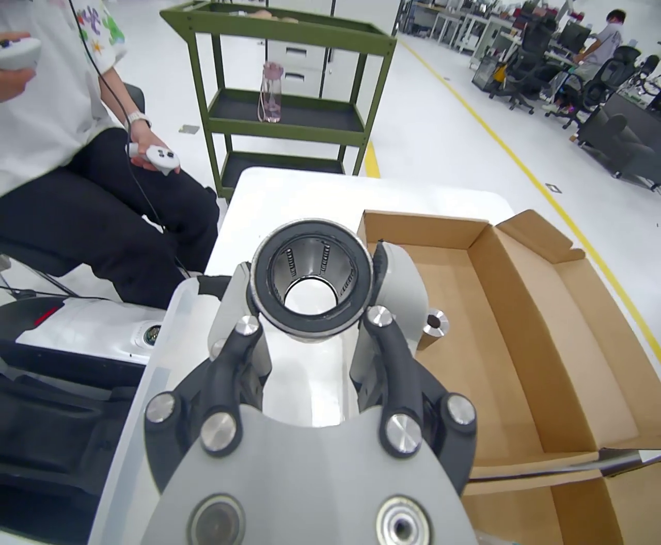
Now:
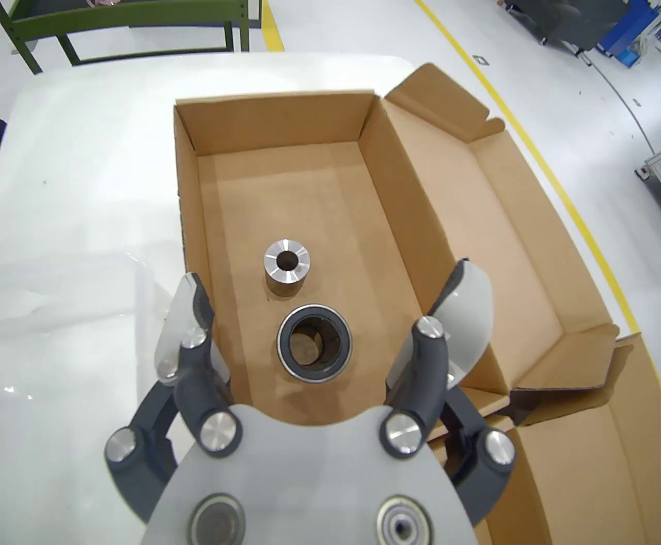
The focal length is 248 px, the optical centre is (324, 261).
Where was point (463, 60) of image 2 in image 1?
[537, 188]
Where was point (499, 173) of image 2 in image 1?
[581, 290]
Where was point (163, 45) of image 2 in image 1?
[293, 152]
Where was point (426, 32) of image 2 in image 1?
[501, 162]
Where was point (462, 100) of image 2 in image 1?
[552, 234]
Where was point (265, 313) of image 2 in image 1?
hidden
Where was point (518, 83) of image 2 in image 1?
[592, 211]
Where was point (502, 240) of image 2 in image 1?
[587, 344]
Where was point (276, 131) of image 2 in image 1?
[416, 236]
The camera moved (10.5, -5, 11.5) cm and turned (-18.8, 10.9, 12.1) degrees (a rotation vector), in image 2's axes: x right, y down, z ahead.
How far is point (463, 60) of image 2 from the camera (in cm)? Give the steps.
In image 1: (537, 188)
Lens distortion: too large to triangulate
Estimated depth ≈ 154.3 cm
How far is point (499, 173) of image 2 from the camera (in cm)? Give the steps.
In image 1: (581, 290)
Lens distortion: too large to triangulate
Estimated depth ≈ 35.2 cm
